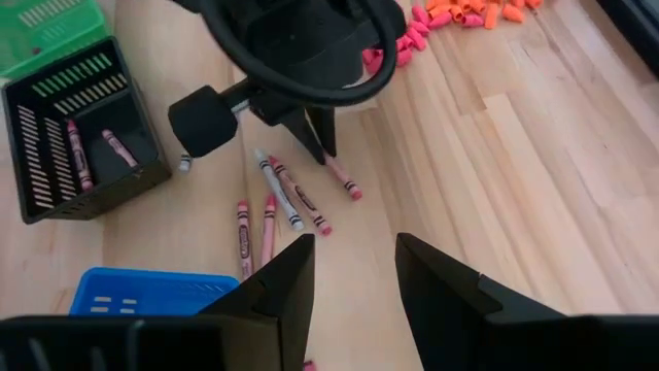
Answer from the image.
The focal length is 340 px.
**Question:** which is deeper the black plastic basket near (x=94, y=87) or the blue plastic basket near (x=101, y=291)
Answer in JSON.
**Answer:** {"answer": "black plastic basket"}

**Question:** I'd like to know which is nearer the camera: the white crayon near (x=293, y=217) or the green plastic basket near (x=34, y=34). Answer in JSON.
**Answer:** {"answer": "white crayon"}

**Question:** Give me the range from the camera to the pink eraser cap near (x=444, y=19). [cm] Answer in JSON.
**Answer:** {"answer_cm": 34.8}

